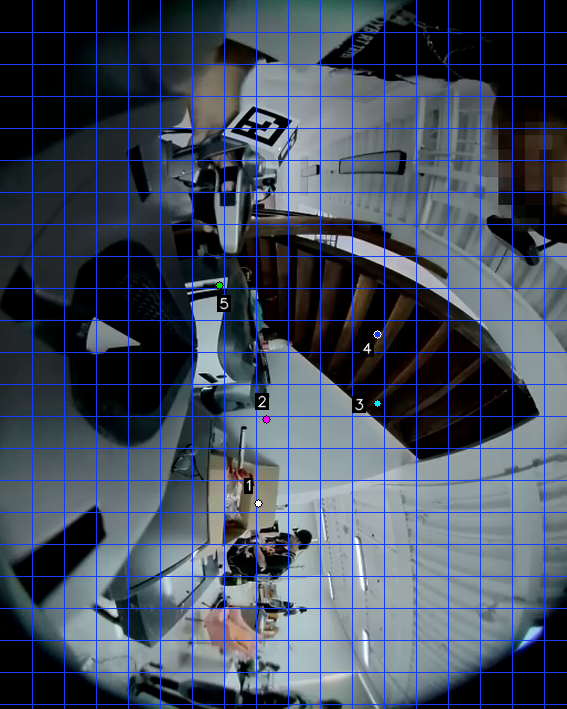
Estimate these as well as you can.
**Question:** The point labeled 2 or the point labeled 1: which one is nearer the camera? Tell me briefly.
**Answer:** The point labeled 1, I think.

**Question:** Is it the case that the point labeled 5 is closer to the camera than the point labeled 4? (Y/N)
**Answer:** Y

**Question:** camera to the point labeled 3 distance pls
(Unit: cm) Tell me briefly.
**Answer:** Approximately 156.7 cm.

